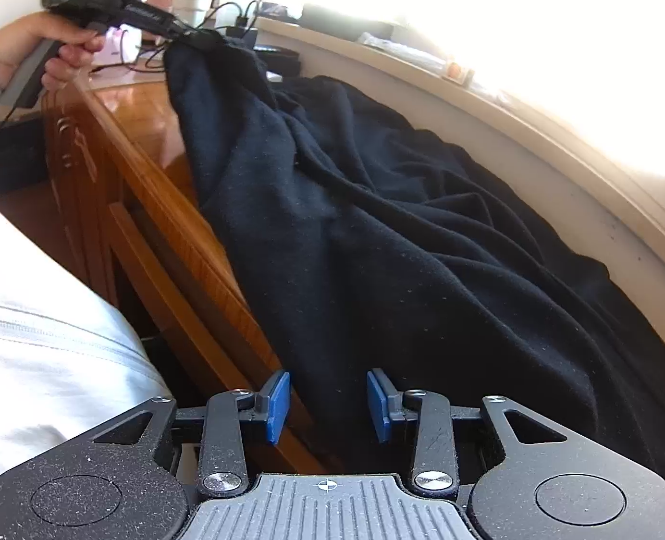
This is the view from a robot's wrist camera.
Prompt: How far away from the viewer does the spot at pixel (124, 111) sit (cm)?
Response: 35 centimeters.

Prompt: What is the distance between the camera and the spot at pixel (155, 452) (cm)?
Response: 6 centimeters.

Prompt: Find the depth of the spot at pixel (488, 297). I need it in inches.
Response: 8 inches.

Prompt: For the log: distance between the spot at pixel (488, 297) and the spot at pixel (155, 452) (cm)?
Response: 19 centimeters.

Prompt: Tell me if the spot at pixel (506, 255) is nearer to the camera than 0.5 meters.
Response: Yes.

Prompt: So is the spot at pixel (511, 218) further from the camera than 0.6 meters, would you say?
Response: No.

